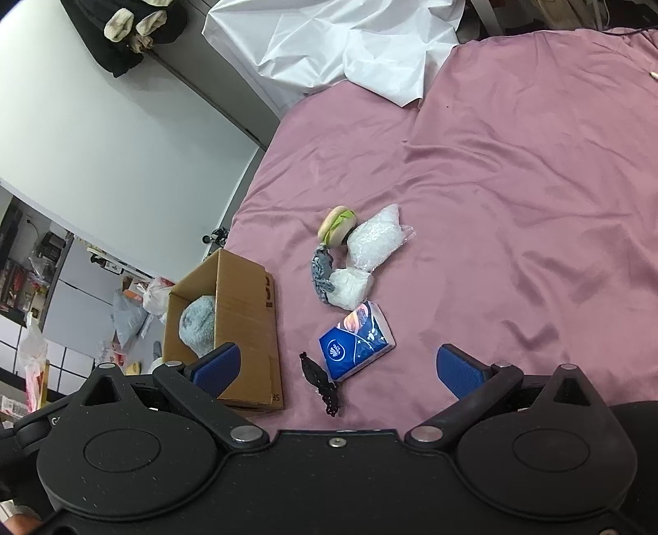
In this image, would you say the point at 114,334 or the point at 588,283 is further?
the point at 114,334

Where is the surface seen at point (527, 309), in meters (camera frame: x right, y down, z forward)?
(0.148, 0.029, 0.204)

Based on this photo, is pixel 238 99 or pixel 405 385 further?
pixel 238 99

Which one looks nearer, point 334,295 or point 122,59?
point 334,295

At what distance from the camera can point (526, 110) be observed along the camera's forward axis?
0.278 meters

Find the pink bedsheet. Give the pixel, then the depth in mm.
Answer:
[513,185], 256 mm

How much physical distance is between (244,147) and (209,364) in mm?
1728

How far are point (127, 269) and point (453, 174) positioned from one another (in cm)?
162.7

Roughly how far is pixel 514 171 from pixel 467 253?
4.12 inches

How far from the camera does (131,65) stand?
92.7 centimetres

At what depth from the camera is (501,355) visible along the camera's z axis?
0.679 feet

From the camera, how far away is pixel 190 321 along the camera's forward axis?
0.412 metres

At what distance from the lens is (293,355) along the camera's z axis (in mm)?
357

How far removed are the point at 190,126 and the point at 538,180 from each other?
157.6 cm

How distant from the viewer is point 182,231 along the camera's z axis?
4.475 feet

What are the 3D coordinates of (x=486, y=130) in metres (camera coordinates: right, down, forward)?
(0.176, -0.166, 0.304)

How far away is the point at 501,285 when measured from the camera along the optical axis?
0.228m

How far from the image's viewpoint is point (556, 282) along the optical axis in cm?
19.2
